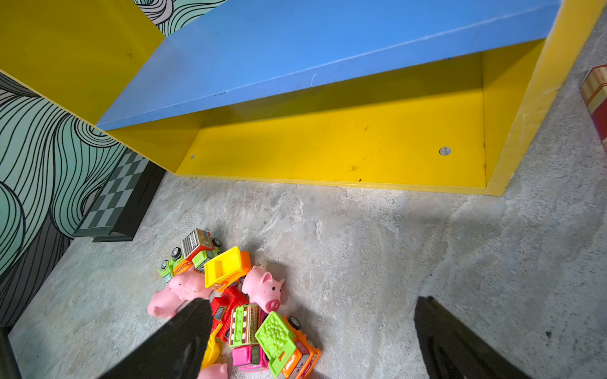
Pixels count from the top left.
1. Does the ray from the fingers go within 4 cm of the pink pig at (x=260, y=286)?
no
2. Approach-axis distance from fingertips to the pink pig at (x=260, y=286), please.
7.9 cm
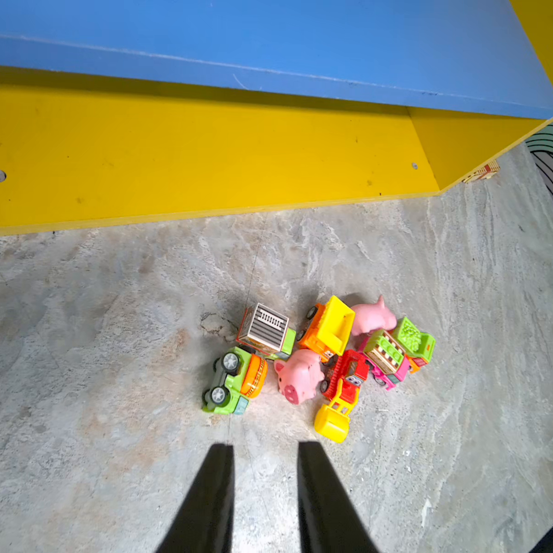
3. Approach-axis distance from fingertips to the pink pig at (x=300, y=373), please.
11.7 cm
